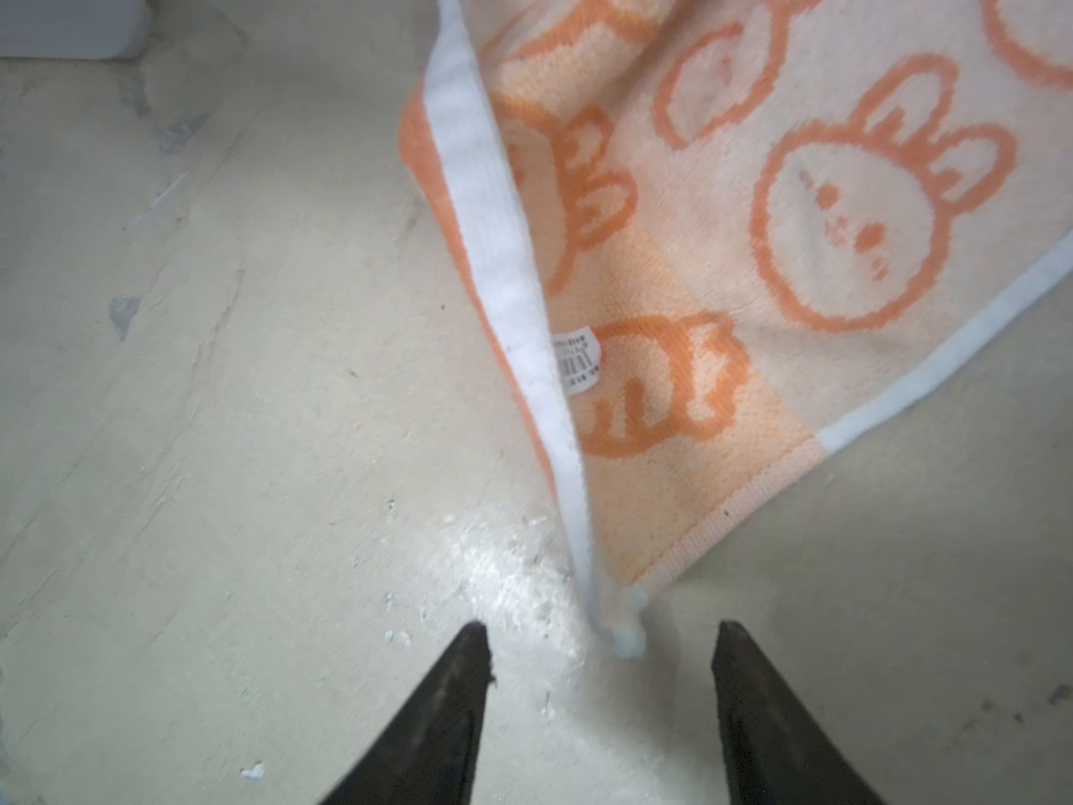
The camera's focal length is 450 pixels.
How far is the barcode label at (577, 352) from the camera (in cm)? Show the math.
Physical size ≈ 1.6 cm
Endpoints: (573, 332), (586, 389)
Size in pixels = √((586 - 573)² + (389 - 332)²) = 58 px
Distance = focal length · physical size / size in pixels = 450 · 1.6 / 58 = 12.4 cm
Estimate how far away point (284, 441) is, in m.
0.156
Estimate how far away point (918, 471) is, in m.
0.108
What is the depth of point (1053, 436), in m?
0.102
